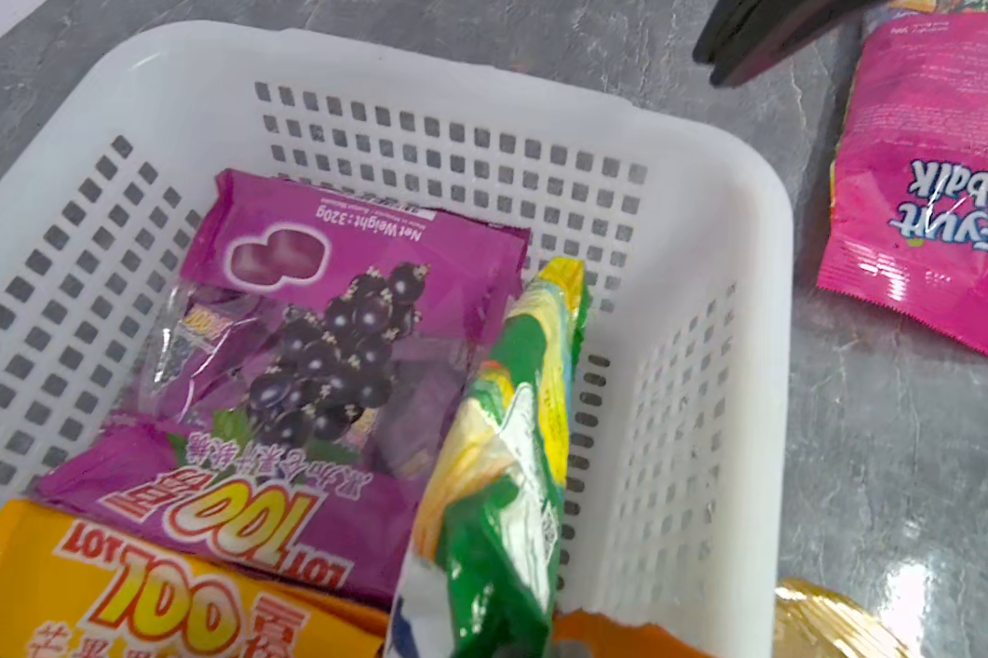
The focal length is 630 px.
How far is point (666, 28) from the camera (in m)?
0.413
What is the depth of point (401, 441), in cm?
21.4
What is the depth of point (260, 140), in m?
0.269
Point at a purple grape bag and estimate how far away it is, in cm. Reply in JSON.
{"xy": [262, 455], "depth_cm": 21.1}
